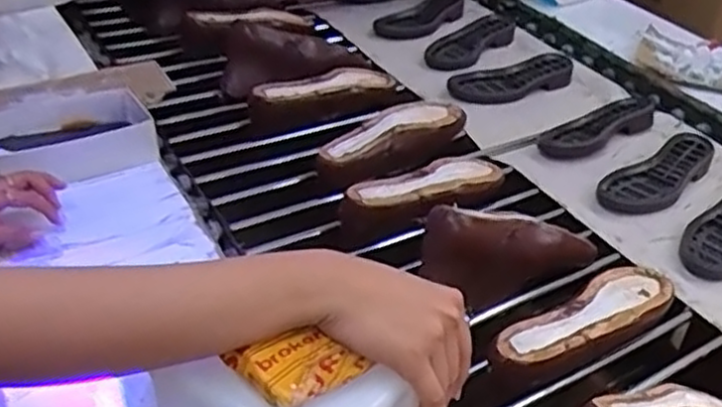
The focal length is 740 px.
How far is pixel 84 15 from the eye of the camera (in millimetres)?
1459

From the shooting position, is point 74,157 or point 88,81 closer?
point 74,157

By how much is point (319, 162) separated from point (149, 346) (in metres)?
0.614

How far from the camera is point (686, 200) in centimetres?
100.9

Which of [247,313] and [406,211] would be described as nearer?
[247,313]

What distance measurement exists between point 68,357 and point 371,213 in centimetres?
50.9

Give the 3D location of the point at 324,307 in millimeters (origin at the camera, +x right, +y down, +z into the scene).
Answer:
(-21, 64, 456)

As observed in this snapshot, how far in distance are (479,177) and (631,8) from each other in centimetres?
98.5

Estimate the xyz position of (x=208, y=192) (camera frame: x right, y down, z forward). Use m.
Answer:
(-0.202, -0.013, 1.046)

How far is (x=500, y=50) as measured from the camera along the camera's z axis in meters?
1.457

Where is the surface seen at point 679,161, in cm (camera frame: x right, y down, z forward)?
(47.6, -6.4, 106.2)

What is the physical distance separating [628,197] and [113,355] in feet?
2.508

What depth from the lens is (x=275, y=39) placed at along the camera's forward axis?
4.166ft

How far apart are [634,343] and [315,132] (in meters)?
0.588

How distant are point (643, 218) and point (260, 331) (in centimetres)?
68.4

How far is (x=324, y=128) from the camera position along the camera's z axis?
117.5cm

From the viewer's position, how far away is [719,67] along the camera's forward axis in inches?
50.54

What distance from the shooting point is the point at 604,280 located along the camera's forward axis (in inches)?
29.88

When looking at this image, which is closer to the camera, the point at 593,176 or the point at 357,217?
the point at 357,217

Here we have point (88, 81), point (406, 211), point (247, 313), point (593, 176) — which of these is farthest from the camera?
point (88, 81)

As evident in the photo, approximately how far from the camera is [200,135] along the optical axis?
1157mm

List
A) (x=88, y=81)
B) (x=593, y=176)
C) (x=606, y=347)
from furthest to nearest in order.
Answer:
(x=88, y=81)
(x=593, y=176)
(x=606, y=347)

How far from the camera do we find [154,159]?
1.002 meters
